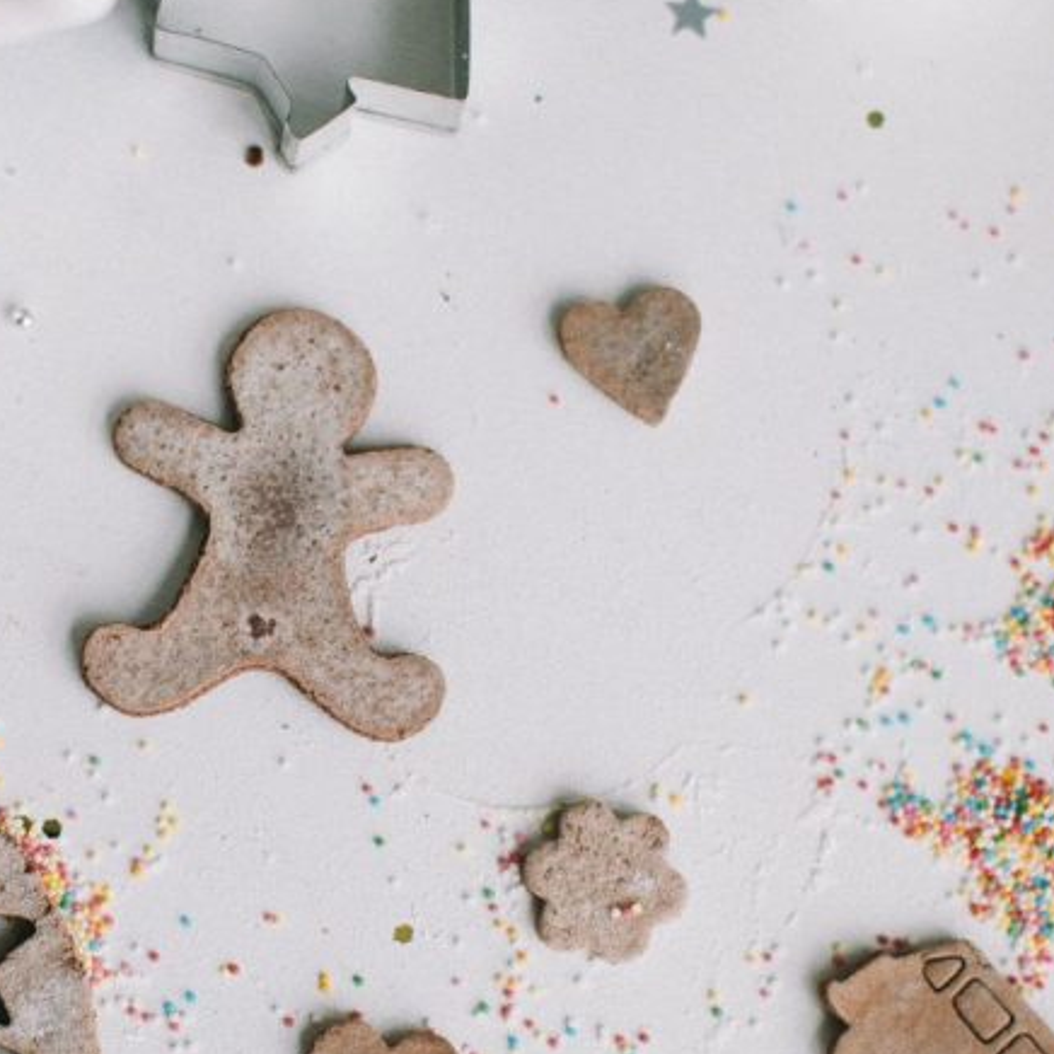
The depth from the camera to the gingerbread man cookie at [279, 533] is 61.5 cm.
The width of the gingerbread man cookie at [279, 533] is 7.9 cm.
